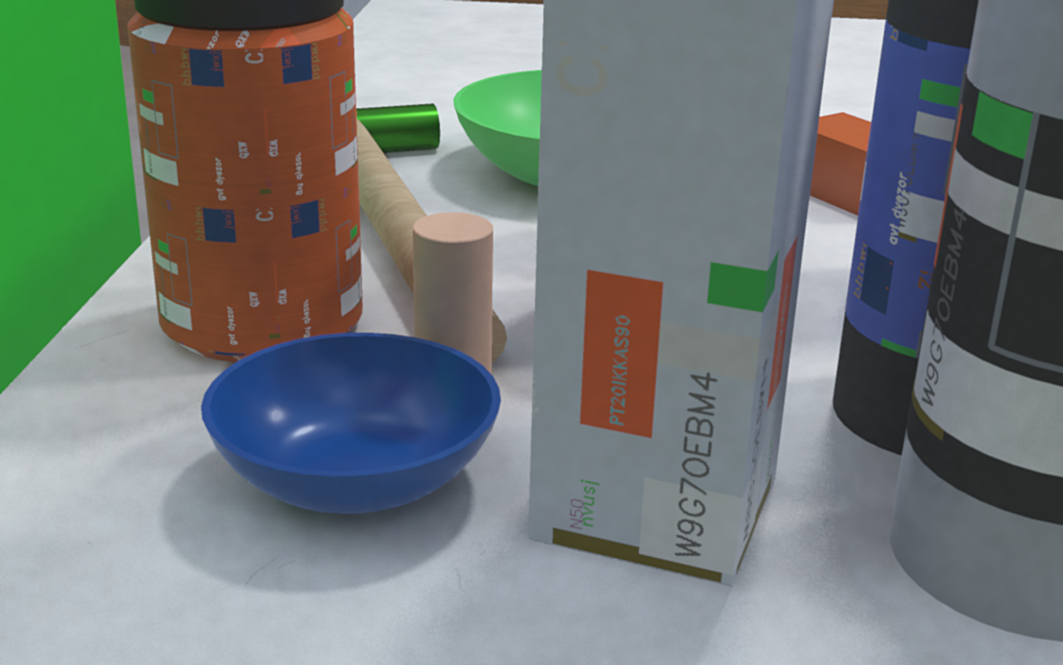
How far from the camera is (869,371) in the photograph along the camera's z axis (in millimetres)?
491

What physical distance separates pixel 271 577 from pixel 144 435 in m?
0.104

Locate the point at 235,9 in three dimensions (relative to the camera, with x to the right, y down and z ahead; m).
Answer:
(-0.106, -0.115, 0.480)

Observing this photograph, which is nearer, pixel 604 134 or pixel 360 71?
pixel 604 134

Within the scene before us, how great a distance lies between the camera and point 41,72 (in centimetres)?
107.0

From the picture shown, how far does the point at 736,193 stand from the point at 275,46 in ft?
0.669

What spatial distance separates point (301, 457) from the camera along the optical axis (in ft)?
1.549

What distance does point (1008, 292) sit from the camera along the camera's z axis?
0.365 m

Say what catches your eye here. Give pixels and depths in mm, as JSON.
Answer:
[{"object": "bowl", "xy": [351, 419], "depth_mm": 494}]

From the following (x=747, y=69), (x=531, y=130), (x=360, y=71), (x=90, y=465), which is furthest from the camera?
(x=360, y=71)

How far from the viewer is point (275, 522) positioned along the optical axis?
0.443 metres

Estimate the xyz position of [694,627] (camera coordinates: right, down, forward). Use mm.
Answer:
(49, 88, 399)

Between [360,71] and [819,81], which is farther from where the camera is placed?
[360,71]

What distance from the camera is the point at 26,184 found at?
105.6 cm

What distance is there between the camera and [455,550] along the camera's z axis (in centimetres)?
43.1

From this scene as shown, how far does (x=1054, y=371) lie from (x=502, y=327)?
9.17 inches

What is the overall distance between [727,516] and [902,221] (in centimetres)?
12.8

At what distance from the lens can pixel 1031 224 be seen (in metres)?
0.355
